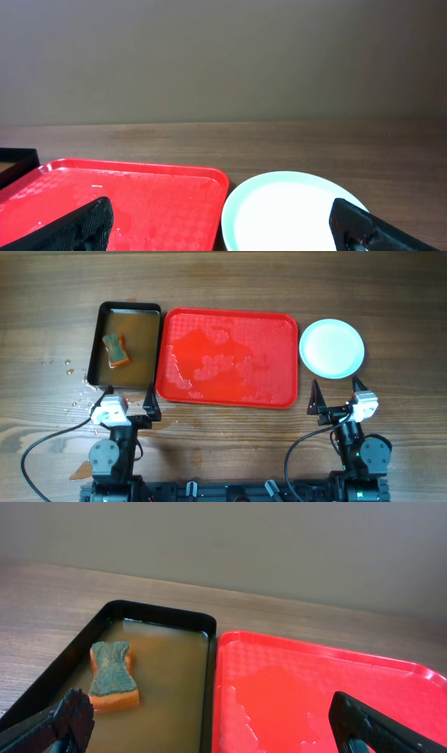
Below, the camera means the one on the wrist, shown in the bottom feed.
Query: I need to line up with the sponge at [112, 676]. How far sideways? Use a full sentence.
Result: To line the gripper up with the sponge at [112, 676], it needs to move 112 millimetres left.
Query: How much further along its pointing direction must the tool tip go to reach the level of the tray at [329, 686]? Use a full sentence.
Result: The gripper's remaining advance to be level with the tray at [329, 686] is 216 millimetres.
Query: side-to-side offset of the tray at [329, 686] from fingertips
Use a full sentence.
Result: To line the gripper up with the tray at [329, 686], it needs to move 182 millimetres right.
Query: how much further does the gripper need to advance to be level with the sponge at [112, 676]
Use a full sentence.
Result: The sponge at [112, 676] lies ahead of the gripper tips, along the gripper axis, by 148 millimetres.
